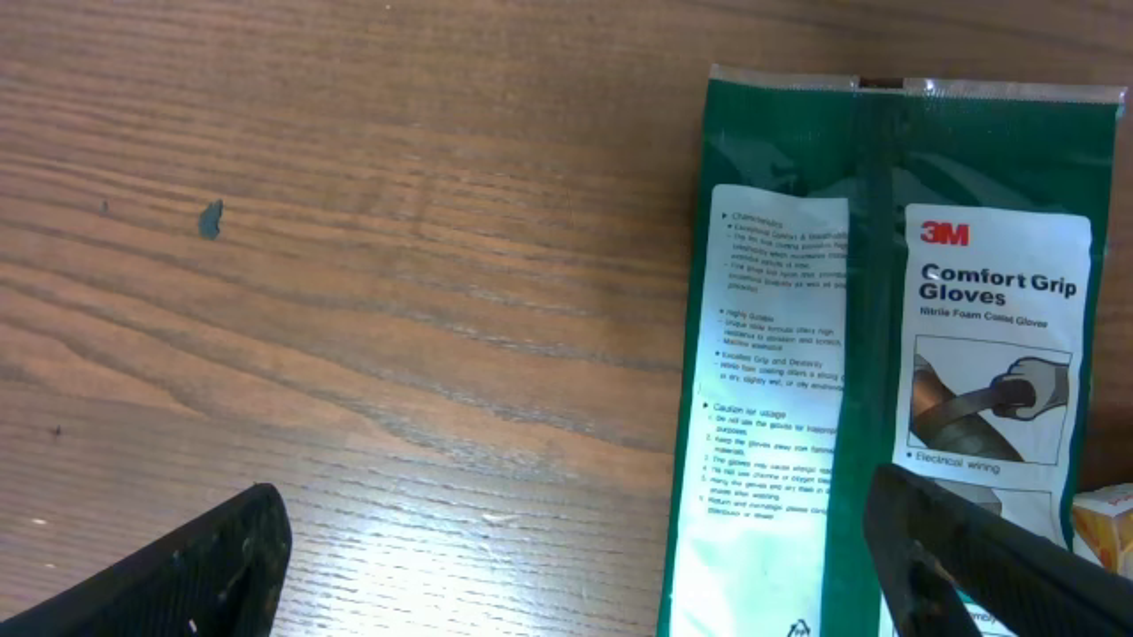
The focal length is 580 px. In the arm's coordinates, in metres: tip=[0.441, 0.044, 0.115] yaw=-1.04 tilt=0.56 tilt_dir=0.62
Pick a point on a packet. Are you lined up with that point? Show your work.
Packet: pixel (903, 202)
Going straight down, the gripper lands at: (581, 450)
Offset right in the picture ≈ 0.116 m
Offset up in the picture ≈ 0.089 m
Picture right, in the arm's axes = (cos(yaw), sin(yaw)) = (cos(-1.04), sin(-1.04)) = (0.506, -0.862)
Picture up, in the arm's axes = (-sin(yaw), cos(yaw)) = (0.862, 0.506)
Move = offset right * picture right + offset up * picture up = 0.116 * (0.506, -0.862) + 0.089 * (0.862, 0.506) = (0.135, -0.055) m
New position = tip + move = (0.441, 0.044) + (0.135, -0.055) = (0.576, -0.011) m
Distance to move = sqrt(0.135^2 + (-0.055)^2) = 0.146 m
Lined up (within 0.02 m)? 0.146 >= 0.02, so no
